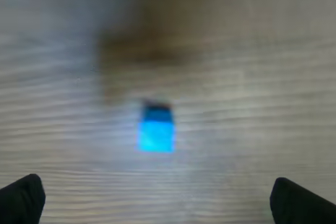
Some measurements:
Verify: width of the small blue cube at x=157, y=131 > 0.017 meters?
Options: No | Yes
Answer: Yes
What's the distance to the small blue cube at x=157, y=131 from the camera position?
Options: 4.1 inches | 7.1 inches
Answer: 7.1 inches
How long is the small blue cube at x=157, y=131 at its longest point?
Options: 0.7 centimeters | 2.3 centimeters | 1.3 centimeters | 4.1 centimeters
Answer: 4.1 centimeters
